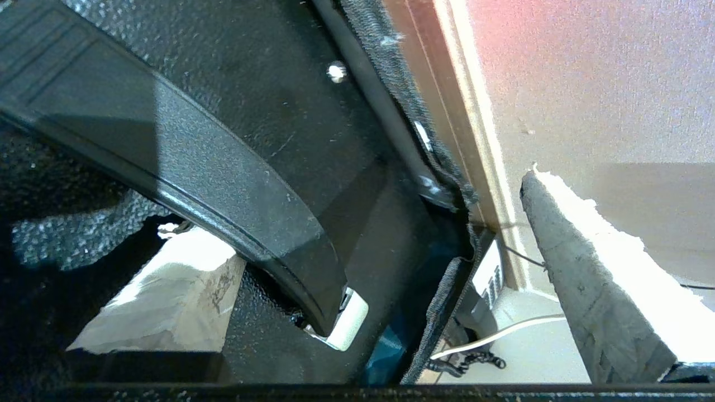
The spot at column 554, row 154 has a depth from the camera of 42.0 cm.
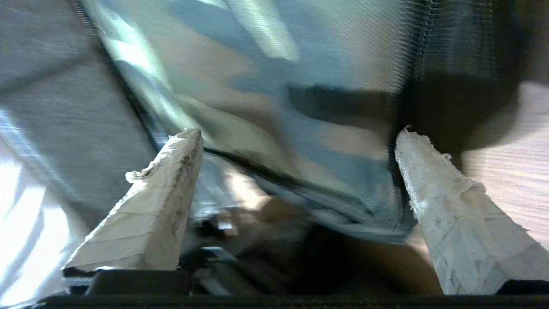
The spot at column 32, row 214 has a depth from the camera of 57.4 cm.
